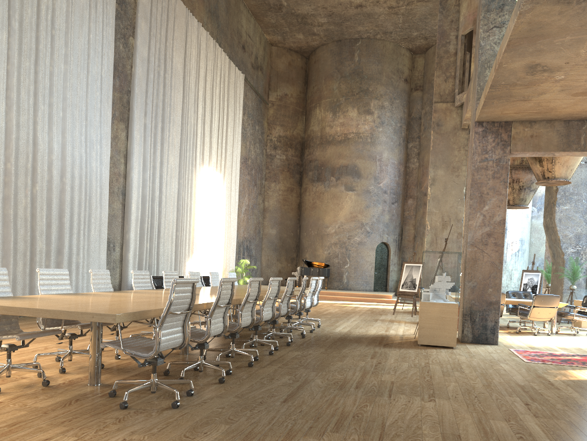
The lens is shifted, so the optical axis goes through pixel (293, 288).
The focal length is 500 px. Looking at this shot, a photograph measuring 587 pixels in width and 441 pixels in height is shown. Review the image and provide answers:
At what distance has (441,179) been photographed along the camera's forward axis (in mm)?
15561

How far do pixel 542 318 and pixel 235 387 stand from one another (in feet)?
27.4

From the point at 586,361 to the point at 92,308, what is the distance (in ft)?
22.5

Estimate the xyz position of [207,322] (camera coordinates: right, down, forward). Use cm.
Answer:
(-82, 32, 481)

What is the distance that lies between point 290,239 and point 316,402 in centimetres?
2054

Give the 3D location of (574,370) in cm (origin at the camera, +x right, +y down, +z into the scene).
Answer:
(370, 107, 662)

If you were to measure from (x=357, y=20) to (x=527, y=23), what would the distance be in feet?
57.8

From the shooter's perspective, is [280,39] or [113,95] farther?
[280,39]

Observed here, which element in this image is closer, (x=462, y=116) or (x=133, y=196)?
(x=133, y=196)

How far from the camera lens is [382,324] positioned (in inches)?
454

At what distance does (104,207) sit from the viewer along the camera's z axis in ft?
37.7

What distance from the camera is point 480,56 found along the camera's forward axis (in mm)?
8704

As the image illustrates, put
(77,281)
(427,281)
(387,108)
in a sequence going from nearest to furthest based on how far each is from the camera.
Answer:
(77,281), (387,108), (427,281)

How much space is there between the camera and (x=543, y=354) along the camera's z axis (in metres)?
7.90

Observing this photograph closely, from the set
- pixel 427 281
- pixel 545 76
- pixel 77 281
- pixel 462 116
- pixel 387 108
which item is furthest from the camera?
pixel 427 281

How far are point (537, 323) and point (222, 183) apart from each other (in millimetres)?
11373

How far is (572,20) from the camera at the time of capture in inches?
206

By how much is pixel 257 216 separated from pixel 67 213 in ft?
42.9

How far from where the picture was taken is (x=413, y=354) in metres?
7.27

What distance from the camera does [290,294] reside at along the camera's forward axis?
7.86m

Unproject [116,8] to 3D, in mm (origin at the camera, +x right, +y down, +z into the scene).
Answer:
(-4140, -6532, 11754)

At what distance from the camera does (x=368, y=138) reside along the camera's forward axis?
74.0 ft

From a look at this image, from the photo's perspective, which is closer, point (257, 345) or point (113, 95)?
point (257, 345)
